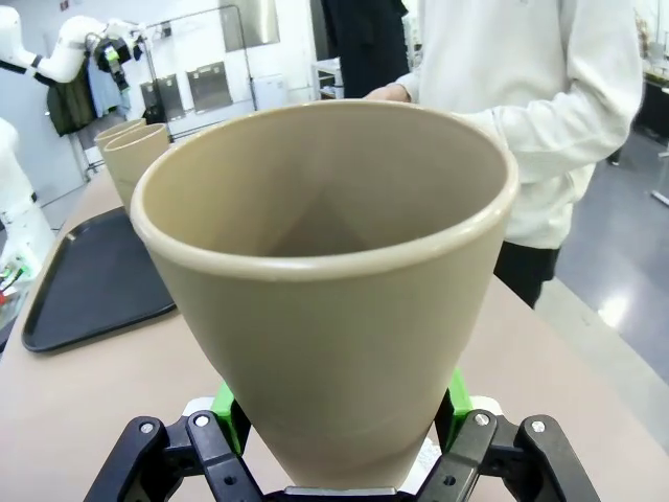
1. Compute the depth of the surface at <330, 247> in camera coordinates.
0.129 m.
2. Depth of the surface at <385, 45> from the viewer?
1.910 m.
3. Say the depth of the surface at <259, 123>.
0.102 m.
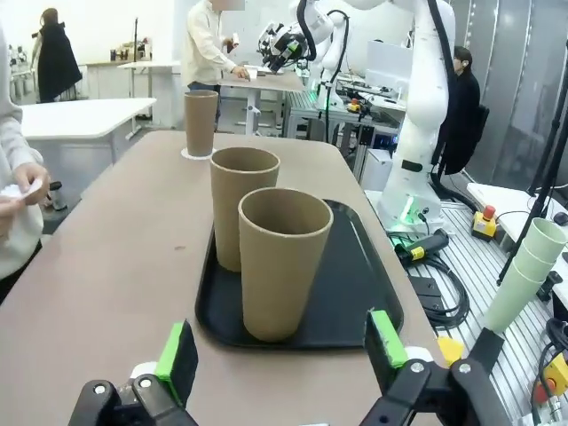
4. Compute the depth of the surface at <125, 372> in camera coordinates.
0.283 m.
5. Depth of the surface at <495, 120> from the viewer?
3.044 m.
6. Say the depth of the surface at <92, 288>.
0.372 m.
